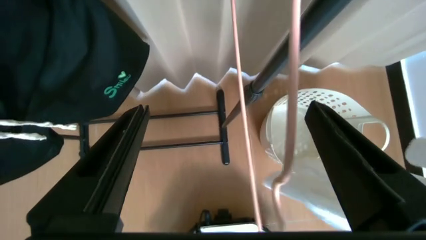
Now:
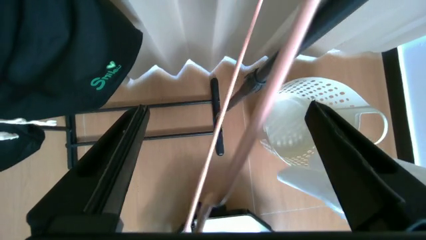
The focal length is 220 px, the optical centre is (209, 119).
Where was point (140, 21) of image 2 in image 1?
[150, 38]
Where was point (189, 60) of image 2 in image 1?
[196, 73]
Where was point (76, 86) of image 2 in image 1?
[92, 95]
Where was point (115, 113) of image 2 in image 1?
hidden
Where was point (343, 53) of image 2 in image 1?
[346, 66]
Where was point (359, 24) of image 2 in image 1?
[358, 38]
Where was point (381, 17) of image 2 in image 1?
[377, 31]
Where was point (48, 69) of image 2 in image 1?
[70, 79]
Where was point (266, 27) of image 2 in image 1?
[267, 41]
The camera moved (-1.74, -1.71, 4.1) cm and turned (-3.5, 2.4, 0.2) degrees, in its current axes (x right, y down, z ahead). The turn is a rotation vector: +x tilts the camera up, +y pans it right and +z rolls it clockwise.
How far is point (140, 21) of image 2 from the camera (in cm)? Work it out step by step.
In image 1: (150, 38)
Lens distortion: small
Without the rotation = (150, 38) rotated by (3.5, -2.4, -0.2) degrees = (138, 21)
Shift in x = 138 - 140 = -2 px, too small to triangulate
Depth by eye ≈ 55.7 cm
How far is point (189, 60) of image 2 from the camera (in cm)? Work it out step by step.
In image 1: (196, 73)
Lens distortion: small
Without the rotation = (196, 73) rotated by (3.5, -2.4, -0.2) degrees = (186, 59)
Shift in x = 186 - 189 = -3 px, too small to triangulate
Depth by eye ≈ 113.9 cm
